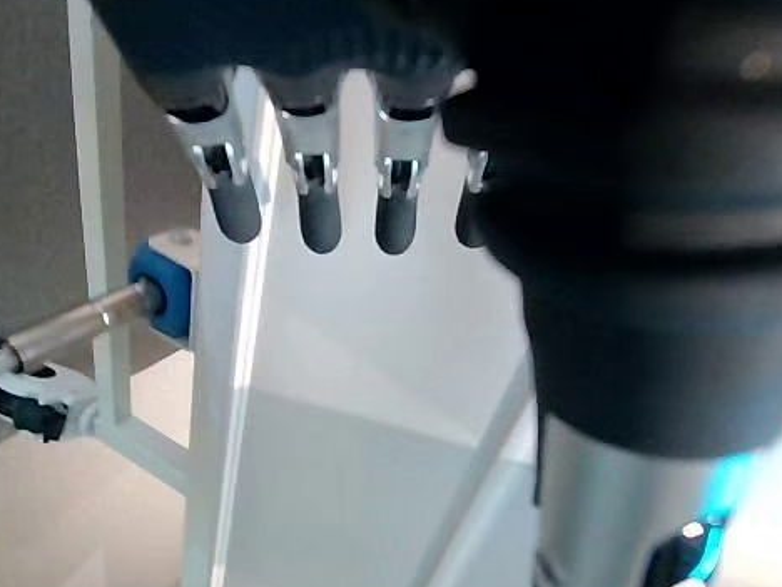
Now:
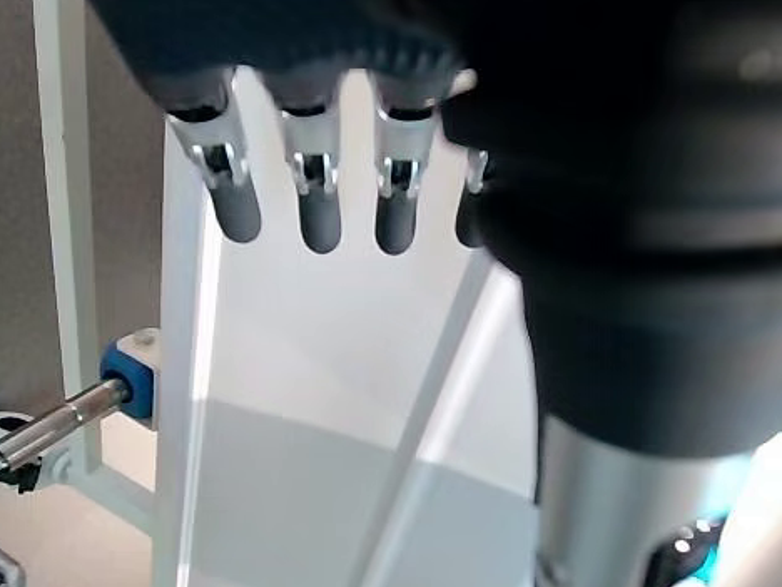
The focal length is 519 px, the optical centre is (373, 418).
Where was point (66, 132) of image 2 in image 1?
[95, 21]
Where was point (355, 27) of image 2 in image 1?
on the gripper
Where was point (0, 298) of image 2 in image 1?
[25, 231]
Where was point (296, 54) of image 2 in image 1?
on the gripper
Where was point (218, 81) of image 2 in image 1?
on the gripper
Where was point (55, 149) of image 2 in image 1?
[83, 42]
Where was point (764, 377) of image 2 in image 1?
on the gripper
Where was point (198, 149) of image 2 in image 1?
on the gripper
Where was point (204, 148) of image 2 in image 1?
on the gripper
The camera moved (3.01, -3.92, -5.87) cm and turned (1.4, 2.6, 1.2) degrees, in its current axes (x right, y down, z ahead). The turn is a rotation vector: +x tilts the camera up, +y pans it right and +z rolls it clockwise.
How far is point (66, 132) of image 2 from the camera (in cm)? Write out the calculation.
Same point in image 1: (95, 21)
Lens distortion: small
With the camera's turn undone = (95, 21) rotated by (-1.4, -2.6, -1.2) degrees = (61, 37)
Parallax in y = 37 - 132 = -95 px
Pixels from centre = 37 - 418 = -381 px
Depth = (focal length * move down - pixels from centre * move ahead) / parallax = (519 * (-3.92) - (-381) * (-5.87)) / (-95) = (-2034.48 - 2236.47) / (-95) = -4270.95 / (-95) = 45.0 cm
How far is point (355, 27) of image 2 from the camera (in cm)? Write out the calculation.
Same point in image 1: it moves with the camera, so can't triangulate
Depth: about 6.1 cm
